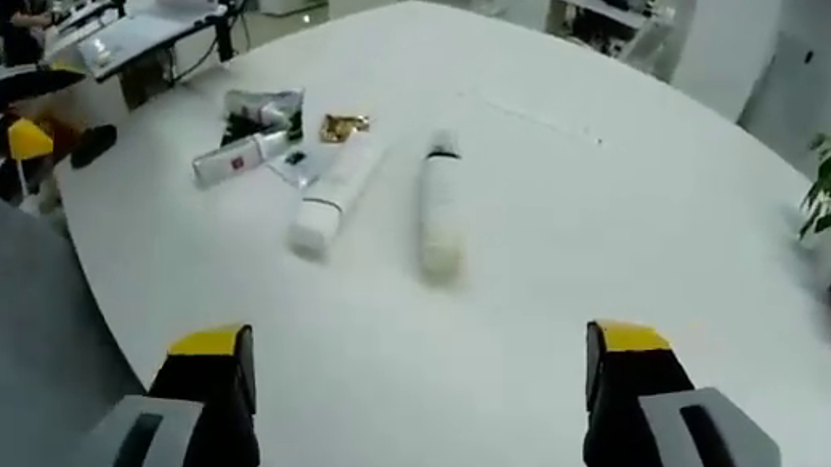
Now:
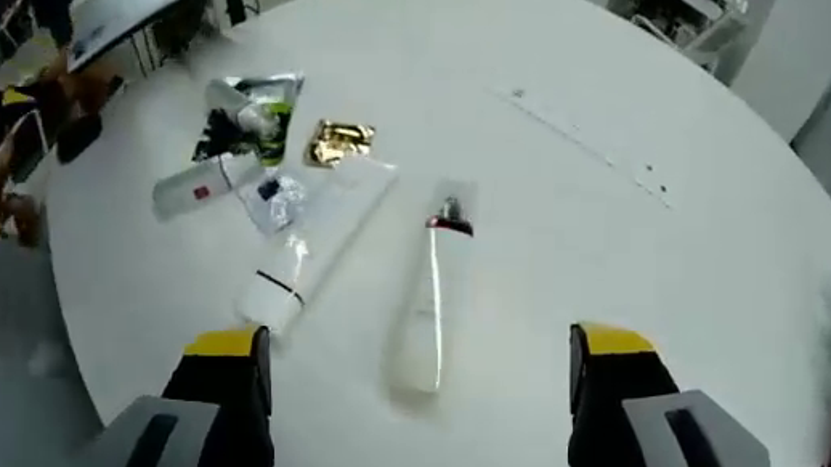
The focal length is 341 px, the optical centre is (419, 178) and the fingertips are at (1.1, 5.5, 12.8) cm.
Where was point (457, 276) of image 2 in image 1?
[457, 183]
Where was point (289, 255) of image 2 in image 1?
[328, 188]
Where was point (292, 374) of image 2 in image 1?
[339, 276]
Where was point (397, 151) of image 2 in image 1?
[391, 130]
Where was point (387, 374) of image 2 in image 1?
[416, 259]
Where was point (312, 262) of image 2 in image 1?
[347, 189]
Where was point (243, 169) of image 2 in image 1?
[272, 144]
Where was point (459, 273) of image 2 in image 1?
[458, 181]
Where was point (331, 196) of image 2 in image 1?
[351, 153]
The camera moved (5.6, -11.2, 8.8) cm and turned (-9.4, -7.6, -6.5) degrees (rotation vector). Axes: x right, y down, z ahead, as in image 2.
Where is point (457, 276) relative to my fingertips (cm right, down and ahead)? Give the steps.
In image 1: (457, 183)
Lens distortion: small
Without the rotation = (457, 183) rotated by (9.4, 7.6, 6.5) degrees = (507, 133)
Shift in y = 133 - 276 = -143 px
Pixels from centre = 133 - 178 = -45 px
Depth = (focal length × move down - pixels from centre × move ahead) / shift = (341 × (-11.2) - (-45) × 8.8) / (-143) = (-3819.2 - (-396)) / (-143) = -3423.2 / (-143) = 23.9 cm
Right of the camera ≈ 2.8 cm
Down from the camera ≈ 7.1 cm
From the fingertips = (right, down, depth) - fingertips = (2.8, 7.1, 23.9) - (1.1, 5.5, 12.8) = (1.7, 1.6, 11.1) cm
Is that point where the fingertips would close? no
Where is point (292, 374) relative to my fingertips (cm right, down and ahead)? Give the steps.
In image 1: (339, 276)
Lens distortion: too large to triangulate
Estimated depth ≈ 20.8 cm
Right of the camera ≈ -9.3 cm
Down from the camera ≈ 14.4 cm
From the fingertips = (right, down, depth) - fingertips = (-9.3, 14.4, 20.8) - (1.1, 5.5, 12.8) = (-10.4, 8.9, 8.0) cm
Is that point where the fingertips would close? no
